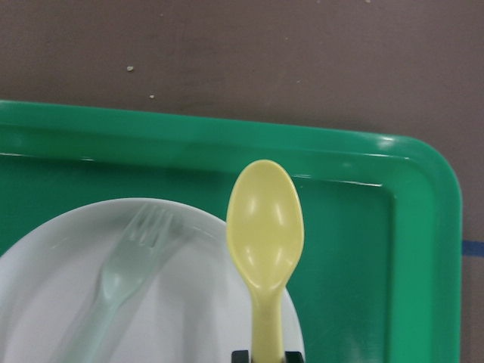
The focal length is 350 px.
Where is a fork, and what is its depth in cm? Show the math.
Position in the image: (128, 266)
Edges: (100, 278), (130, 297)
Apparent size = sqrt((130 - 100)^2 + (297 - 278)^2) = 36 px
Physical size ≈ 2.0 cm
Distance from the camera = focal length * physical size / apparent size = 350 * 2.0 / 36 = 19.4 cm
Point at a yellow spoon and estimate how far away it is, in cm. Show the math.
Position in the image: (265, 215)
Edges: (234, 261), (297, 261)
Apparent size = 297 - 234 = 63 px
Physical size ≈ 2.8 cm
Distance from the camera = focal length * physical size / apparent size = 350 * 2.8 / 63 = 15.6 cm
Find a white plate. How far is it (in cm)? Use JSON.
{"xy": [189, 317], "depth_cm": 20.7}
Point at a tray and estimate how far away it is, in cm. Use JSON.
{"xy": [373, 287], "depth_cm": 22.1}
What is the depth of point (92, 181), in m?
0.216
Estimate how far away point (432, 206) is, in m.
0.204
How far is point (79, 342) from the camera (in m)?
0.198
